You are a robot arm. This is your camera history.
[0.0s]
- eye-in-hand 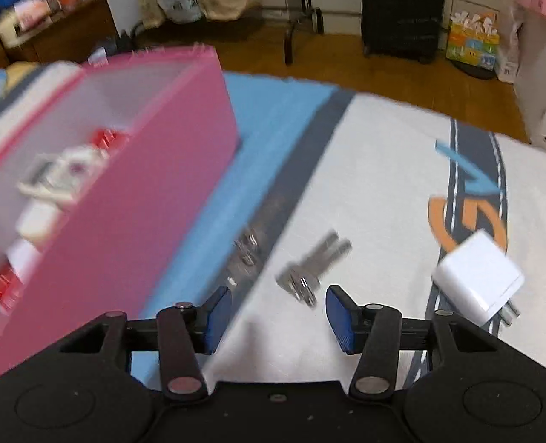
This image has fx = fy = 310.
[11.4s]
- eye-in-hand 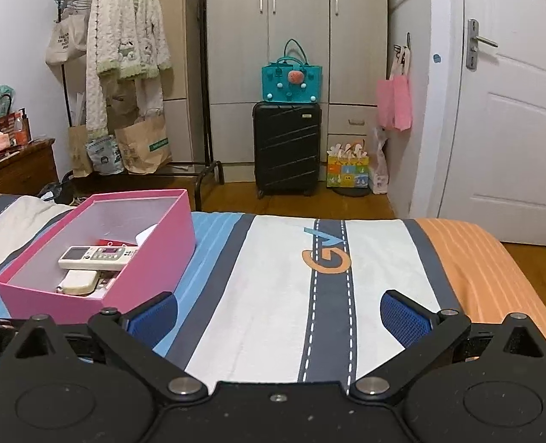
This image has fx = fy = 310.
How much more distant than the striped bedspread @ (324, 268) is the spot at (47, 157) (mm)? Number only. 734
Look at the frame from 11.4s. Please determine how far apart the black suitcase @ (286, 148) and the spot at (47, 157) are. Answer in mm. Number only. 1240
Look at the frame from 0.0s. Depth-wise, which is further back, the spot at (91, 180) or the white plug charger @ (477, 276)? white plug charger @ (477, 276)
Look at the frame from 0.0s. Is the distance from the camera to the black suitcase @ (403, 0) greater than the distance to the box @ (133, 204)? Yep.
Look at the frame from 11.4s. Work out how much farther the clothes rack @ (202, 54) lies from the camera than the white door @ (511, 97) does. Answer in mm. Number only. 656
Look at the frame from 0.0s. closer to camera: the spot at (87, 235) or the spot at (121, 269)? spot at (87, 235)
